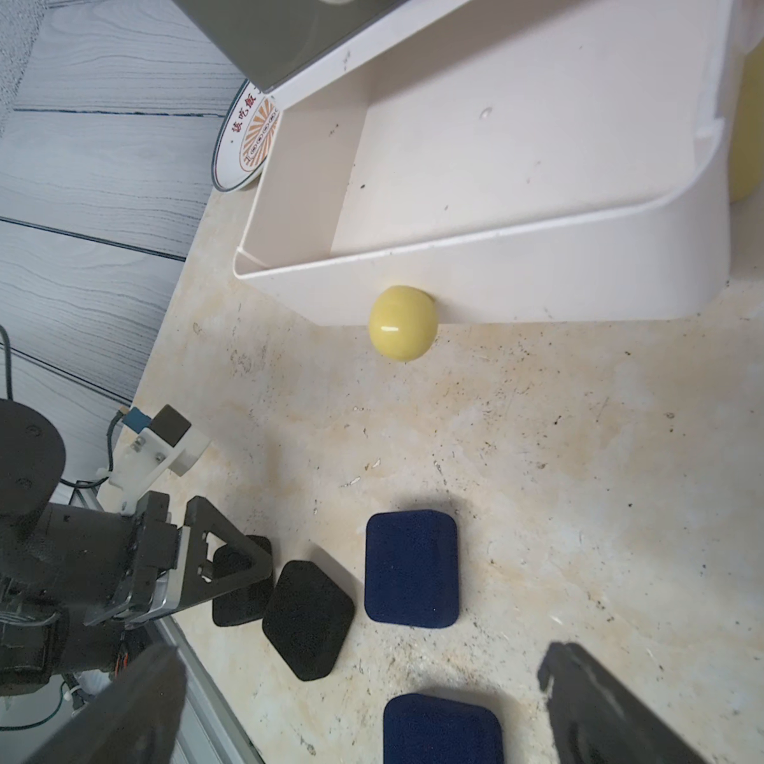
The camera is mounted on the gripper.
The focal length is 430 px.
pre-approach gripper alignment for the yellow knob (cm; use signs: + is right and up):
[1, 4]
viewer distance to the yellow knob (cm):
16
